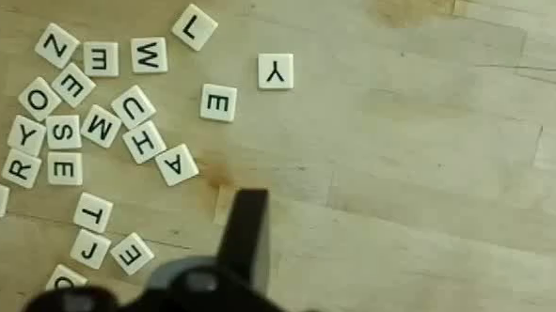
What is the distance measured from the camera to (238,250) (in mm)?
129

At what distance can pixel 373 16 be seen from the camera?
364mm

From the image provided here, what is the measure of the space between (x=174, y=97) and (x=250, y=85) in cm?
4.3

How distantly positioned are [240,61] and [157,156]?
0.071 m

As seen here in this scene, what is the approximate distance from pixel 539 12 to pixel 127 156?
238 millimetres

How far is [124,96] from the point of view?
38.7 cm

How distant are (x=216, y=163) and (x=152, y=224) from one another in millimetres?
52

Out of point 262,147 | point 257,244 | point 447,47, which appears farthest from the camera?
point 262,147

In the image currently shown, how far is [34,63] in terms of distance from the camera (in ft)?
1.296

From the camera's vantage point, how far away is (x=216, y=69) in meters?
0.381

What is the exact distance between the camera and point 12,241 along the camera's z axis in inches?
16.37

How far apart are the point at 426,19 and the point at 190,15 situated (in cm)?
12.6

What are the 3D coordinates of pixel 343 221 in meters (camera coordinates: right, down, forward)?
(0.037, 0.037, 0.386)

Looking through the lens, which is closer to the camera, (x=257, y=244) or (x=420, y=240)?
(x=257, y=244)

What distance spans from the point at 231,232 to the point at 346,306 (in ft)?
0.894

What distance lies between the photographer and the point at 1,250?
418 millimetres

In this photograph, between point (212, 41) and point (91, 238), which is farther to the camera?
point (91, 238)

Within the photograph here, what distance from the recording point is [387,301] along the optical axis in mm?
390

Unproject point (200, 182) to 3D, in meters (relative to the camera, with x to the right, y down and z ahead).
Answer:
(-0.043, 0.015, 0.394)

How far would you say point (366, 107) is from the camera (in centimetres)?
37.3

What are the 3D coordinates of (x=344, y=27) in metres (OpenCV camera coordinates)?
(0.036, -0.069, 0.367)

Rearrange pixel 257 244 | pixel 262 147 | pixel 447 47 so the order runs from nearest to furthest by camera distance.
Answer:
1. pixel 257 244
2. pixel 447 47
3. pixel 262 147

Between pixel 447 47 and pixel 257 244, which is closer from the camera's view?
pixel 257 244
